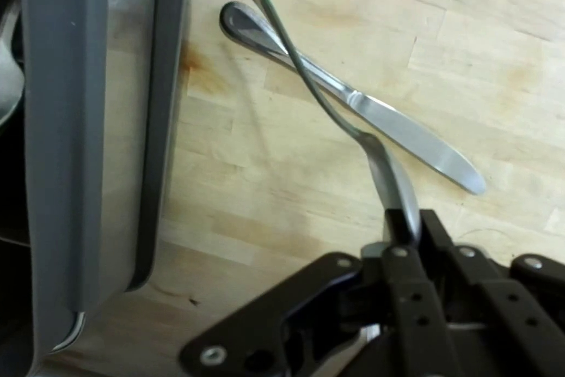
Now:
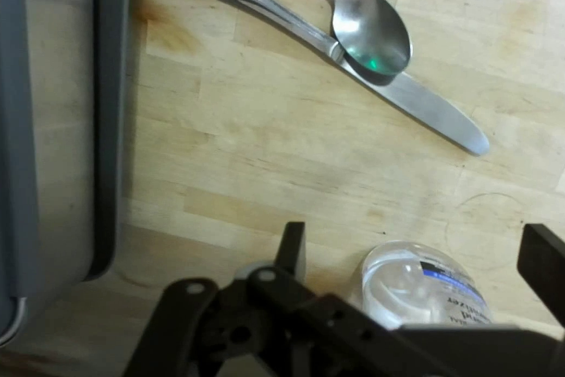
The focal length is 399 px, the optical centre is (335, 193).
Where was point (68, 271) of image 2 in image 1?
[117, 285]
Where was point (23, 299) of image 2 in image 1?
[83, 310]
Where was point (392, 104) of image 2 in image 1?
[402, 147]
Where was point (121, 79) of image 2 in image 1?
[168, 123]
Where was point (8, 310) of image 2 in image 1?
[71, 319]
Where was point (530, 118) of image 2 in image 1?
[523, 165]
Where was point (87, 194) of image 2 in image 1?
[135, 219]
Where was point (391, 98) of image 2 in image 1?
[401, 142]
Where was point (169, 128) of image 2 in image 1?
[203, 159]
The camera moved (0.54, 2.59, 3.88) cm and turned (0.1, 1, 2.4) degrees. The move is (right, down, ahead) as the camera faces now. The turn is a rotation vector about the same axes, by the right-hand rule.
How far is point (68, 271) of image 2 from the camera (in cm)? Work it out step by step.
In image 1: (117, 285)
Lens distortion: small
Corrected for the turn = (117, 285) rotated by (-0.1, -1, -2.4) degrees = (112, 296)
Disparity in x = 112 − 68 = 44 px
Pixels from centre = 112 − 335 = -223 px
Depth = (focal length × move right − pixels from centre × move ahead) ÷ disparity = (399 × 0.54 − (-223) × 3.88) ÷ 44 = (215.46 − (-865.24)) ÷ 44 = 1080.7 ÷ 44 = 24.6 cm
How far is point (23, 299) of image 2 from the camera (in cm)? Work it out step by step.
In image 1: (83, 310)
Lens distortion: small
Corrected for the turn = (83, 310) rotated by (-0.1, -1, -2.4) degrees = (78, 323)
Disparity in x = 78 − 23 = 55 px
Pixels from centre = 78 − 335 = -257 px
Depth = (focal length × move right − pixels from centre × move ahead) ÷ disparity = (399 × 0.54 − (-257) × 3.88) ÷ 55 = (215.46 − (-997.16)) ÷ 55 = 1212.62 ÷ 55 = 22.0 cm
